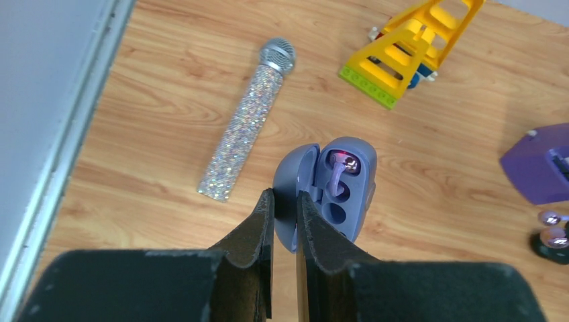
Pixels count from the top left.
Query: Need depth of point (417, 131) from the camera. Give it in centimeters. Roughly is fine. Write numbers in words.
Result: forty-five centimetres
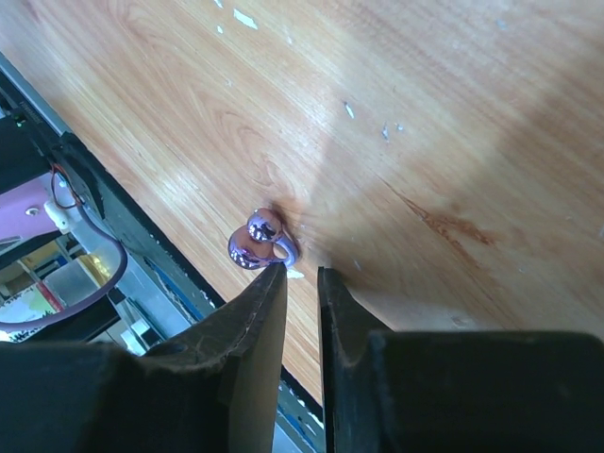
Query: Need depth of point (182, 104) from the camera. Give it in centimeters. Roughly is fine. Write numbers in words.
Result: sixteen centimetres
